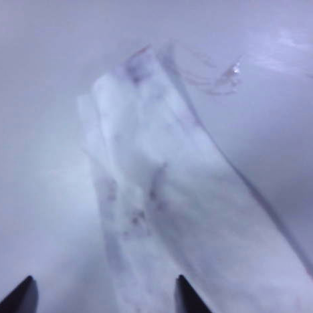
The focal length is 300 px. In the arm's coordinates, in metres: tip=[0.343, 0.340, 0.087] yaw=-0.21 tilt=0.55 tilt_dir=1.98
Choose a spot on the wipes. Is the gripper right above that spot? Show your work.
Wipes: pixel (165, 201)
Going straight down, the gripper lands at: (160, 220)
Gap right in the image: about 0.002 m
Gap up in the image: about 0.011 m
Image right, in the arm's axes = (cos(yaw), sin(yaw)) = (cos(-0.21), sin(-0.21)) = (0.978, -0.208)
Image up, in the arm's axes = (-sin(yaw), cos(yaw)) = (0.208, 0.978)
Move = gap right * image right + gap up * image up = 0.002 * (0.978, -0.208) + 0.011 * (0.208, 0.978) = (0.004, 0.010) m
New position = tip + move = (0.343, 0.340) + (0.004, 0.010) = (0.347, 0.350) m
Length of the move = sqrt(0.004^2 + 0.010^2) = 0.011 m
Lined up (within 0.02 m)? 0.011 < 0.02, so yes
